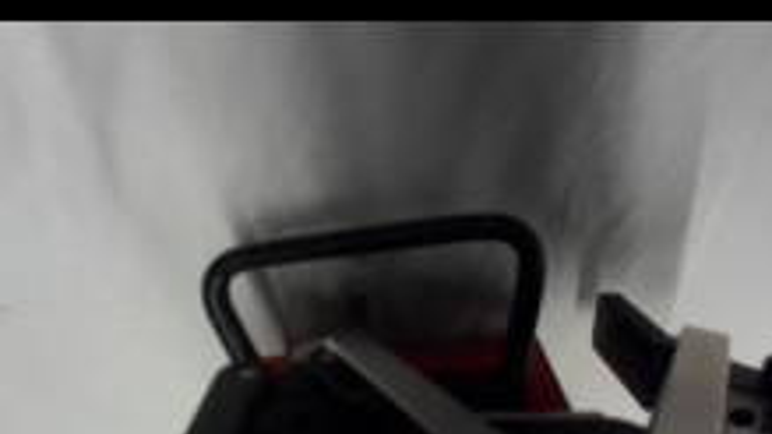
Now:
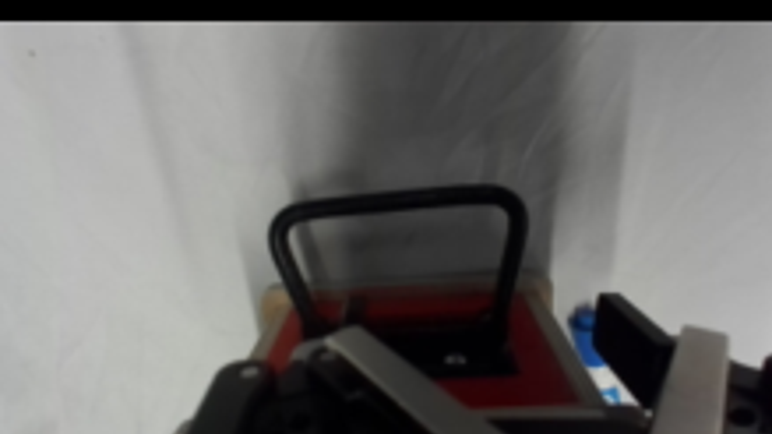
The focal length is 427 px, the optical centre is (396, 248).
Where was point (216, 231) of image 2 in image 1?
out of view
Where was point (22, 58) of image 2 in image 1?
out of view
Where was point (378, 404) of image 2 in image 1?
on the gripper
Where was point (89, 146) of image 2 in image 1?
[77, 382]
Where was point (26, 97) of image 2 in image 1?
[3, 342]
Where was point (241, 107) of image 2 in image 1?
hidden
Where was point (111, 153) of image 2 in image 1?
[101, 387]
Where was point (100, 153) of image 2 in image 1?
[90, 387]
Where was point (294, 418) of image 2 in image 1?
on the gripper
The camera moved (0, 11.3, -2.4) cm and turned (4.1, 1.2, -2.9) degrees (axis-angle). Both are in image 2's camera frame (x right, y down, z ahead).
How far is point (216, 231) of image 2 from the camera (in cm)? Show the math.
Same point in image 1: out of view, so can't triangulate
Depth ≈ 21.6 cm
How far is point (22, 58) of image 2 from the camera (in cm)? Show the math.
Same point in image 1: out of view, so can't triangulate
Depth ≈ 18.9 cm
